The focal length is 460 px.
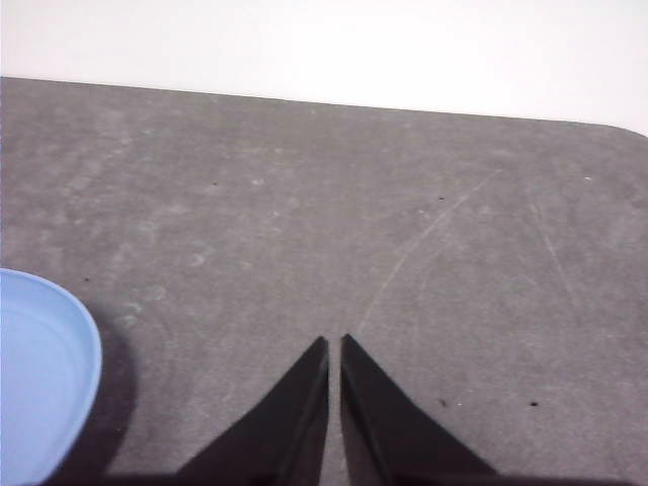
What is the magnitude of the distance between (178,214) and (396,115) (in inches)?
16.01

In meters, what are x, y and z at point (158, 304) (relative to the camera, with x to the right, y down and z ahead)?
(-0.115, 0.042, 0.303)

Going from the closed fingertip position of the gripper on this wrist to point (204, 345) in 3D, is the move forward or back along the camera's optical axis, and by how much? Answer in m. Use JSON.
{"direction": "forward", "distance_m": 0.154}

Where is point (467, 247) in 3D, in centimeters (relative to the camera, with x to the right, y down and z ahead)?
(11.8, 0.5, 40.0)

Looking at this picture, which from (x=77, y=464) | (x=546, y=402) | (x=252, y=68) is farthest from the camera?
(x=252, y=68)

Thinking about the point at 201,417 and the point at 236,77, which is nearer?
the point at 201,417

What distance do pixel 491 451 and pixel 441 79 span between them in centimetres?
57.7

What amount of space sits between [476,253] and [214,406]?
0.825 feet

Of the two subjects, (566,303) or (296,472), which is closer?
(296,472)

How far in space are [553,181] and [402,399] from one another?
1.719ft

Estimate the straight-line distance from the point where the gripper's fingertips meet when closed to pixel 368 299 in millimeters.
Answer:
207

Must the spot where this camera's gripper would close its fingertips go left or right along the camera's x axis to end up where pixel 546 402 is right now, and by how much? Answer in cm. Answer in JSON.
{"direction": "right", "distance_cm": 12.4}

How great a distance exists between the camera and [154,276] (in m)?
0.326

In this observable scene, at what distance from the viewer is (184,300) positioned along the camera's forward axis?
1.013 feet

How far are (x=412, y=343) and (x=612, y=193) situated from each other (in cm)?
37.5

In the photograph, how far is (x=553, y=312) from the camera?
338 mm

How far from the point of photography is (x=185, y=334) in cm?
28.3

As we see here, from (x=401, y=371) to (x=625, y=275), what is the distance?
0.238 m

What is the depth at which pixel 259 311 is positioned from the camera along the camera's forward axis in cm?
30.7

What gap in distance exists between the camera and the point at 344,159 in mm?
535

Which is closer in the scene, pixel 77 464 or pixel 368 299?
pixel 77 464

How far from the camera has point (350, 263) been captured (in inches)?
14.30

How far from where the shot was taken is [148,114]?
58.8 centimetres

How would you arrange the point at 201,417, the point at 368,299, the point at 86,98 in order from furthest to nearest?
the point at 86,98 > the point at 368,299 > the point at 201,417

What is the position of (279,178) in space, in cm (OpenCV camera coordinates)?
(-5.5, -6.6, 47.7)

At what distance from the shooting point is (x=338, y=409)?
0.249m

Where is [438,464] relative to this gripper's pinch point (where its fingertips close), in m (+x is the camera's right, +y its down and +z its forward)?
(0.015, 0.003, -0.055)
